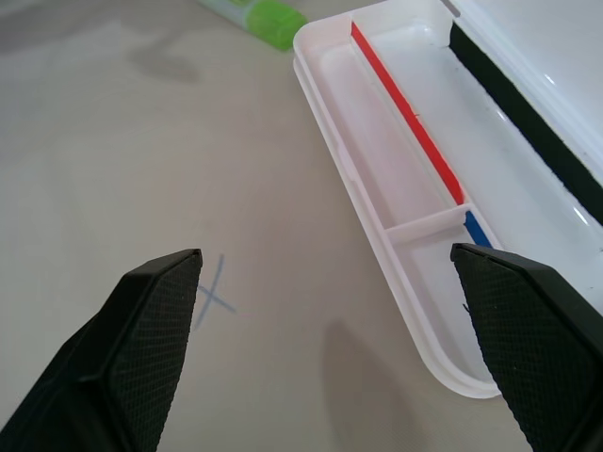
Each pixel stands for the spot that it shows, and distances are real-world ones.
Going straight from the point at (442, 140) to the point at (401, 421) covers 5.0 inches.
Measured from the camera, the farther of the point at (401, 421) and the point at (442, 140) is the point at (442, 140).
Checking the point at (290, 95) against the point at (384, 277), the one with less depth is the point at (384, 277).
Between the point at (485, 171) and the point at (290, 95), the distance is 4.2 inches.
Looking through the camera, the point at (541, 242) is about 5.8 inches away.
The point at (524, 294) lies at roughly 2.8 inches from the camera.
